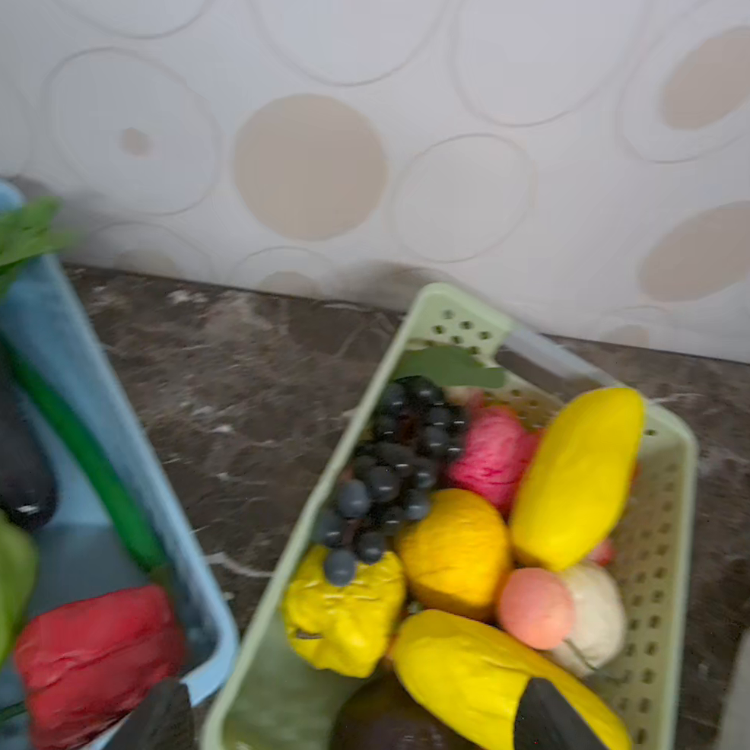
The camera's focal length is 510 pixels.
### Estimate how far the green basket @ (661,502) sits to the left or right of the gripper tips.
0.211 m to the right

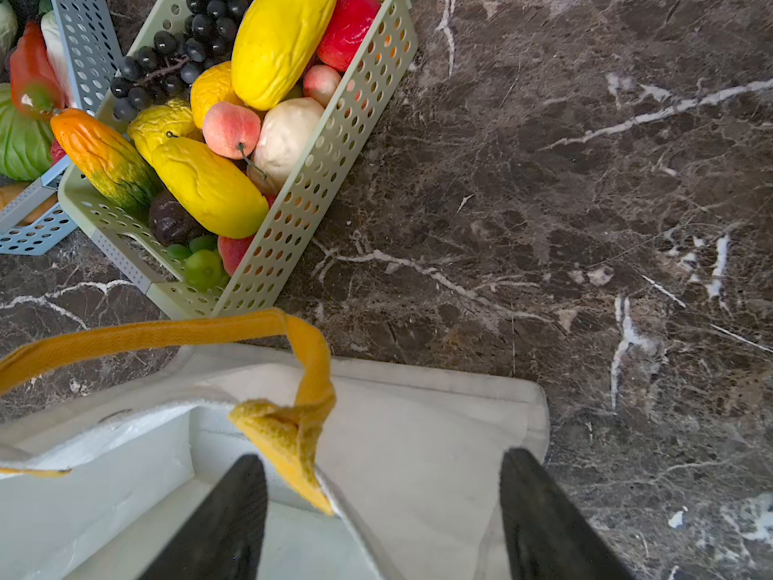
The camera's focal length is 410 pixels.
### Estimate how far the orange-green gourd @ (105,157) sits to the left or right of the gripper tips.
0.225 m to the left

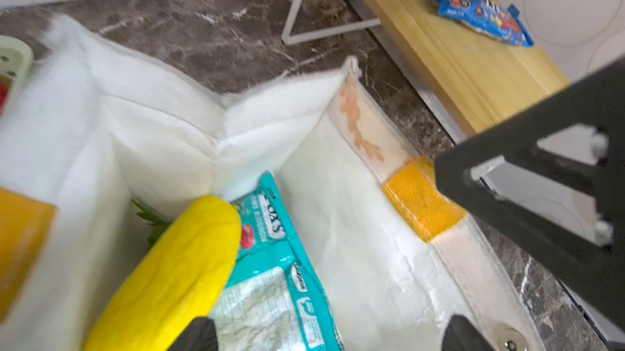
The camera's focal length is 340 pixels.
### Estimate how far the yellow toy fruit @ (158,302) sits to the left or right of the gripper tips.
0.091 m to the left

